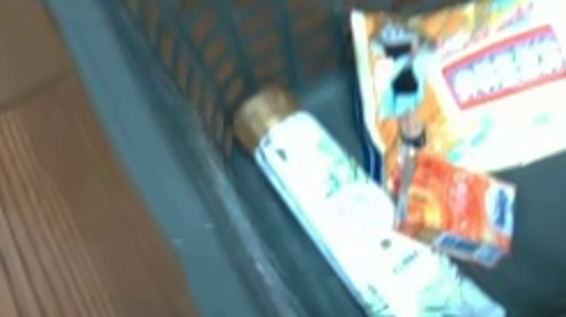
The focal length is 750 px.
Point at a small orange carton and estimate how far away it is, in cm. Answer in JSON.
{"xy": [459, 200], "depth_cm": 47.3}
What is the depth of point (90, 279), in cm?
52.7
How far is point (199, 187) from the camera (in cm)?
25.5
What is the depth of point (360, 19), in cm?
49.3
